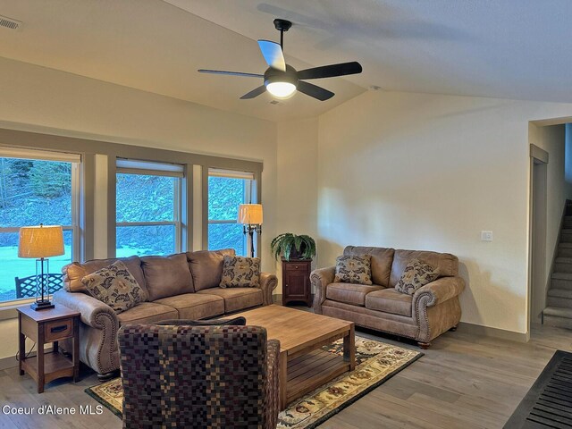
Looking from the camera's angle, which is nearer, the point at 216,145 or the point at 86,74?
the point at 86,74

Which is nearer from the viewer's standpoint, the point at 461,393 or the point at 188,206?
the point at 461,393

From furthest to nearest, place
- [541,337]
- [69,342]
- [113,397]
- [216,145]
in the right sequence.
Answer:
[216,145]
[541,337]
[69,342]
[113,397]

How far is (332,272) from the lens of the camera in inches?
200

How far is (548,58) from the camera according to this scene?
254 centimetres

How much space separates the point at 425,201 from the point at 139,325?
13.4ft

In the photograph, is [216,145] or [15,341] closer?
[15,341]

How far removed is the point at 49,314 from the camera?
3.20m

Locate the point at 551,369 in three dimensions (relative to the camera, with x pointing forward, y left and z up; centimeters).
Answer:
(351, -245, -143)

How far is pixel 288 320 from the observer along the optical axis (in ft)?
11.7

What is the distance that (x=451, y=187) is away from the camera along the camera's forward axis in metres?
4.77

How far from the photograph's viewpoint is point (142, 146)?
4.54 metres

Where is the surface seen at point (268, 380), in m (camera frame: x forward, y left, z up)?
(2.05, 0.09, -0.89)

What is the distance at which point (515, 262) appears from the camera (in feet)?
14.1

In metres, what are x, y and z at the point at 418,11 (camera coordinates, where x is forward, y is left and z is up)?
(2.21, -0.77, 1.18)

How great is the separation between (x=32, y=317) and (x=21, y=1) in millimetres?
2431

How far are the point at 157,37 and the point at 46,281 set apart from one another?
268 cm

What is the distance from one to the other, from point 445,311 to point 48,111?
4669 mm

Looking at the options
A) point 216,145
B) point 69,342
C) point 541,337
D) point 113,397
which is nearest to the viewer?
point 113,397

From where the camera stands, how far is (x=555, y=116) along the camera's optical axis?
402 cm

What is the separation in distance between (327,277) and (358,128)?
229 cm

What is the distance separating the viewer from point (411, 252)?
4848 millimetres

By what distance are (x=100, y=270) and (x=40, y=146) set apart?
1.35 metres
